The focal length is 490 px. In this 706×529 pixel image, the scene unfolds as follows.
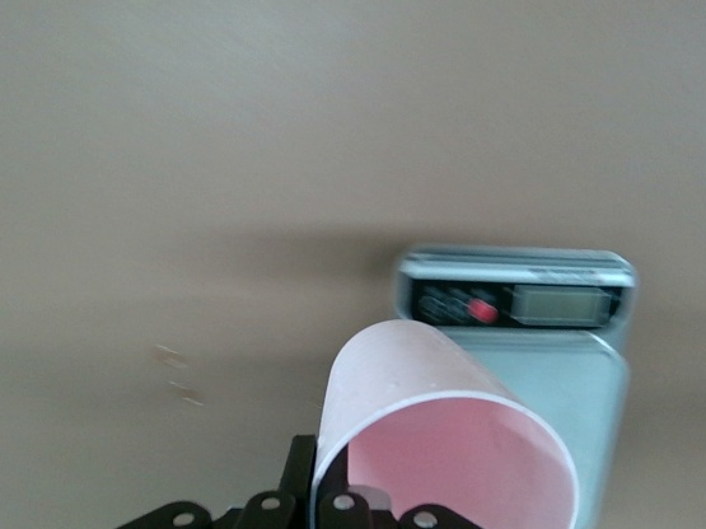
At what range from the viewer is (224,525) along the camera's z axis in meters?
0.115

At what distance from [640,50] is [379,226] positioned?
7.20 inches

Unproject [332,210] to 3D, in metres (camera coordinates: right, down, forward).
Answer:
(-0.012, -0.033, 0.302)

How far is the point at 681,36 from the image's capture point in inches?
11.40

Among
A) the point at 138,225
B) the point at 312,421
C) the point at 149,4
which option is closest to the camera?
the point at 149,4

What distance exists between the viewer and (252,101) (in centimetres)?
28.3

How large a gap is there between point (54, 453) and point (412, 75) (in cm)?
34.2

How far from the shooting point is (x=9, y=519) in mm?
343

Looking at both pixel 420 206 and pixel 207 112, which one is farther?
pixel 420 206

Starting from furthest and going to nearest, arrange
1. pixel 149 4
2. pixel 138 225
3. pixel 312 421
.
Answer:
pixel 312 421
pixel 138 225
pixel 149 4

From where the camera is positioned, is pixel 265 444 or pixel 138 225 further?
pixel 265 444

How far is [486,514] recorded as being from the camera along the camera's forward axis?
167 mm

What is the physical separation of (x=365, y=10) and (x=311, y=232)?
0.128m

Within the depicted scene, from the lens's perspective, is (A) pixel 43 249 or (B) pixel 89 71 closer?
(B) pixel 89 71

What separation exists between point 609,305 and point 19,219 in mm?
366

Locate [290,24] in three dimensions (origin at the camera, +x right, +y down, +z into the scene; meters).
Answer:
(-0.034, -0.132, 0.274)

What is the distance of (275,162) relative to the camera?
29.3 centimetres

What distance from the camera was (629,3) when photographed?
11.14 inches

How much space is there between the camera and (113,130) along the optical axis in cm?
28.2

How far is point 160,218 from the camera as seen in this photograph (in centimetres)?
29.6

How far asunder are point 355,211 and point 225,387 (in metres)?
0.146

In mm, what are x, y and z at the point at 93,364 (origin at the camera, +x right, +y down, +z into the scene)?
(-170, 65, 317)

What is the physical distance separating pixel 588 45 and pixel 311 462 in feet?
0.911
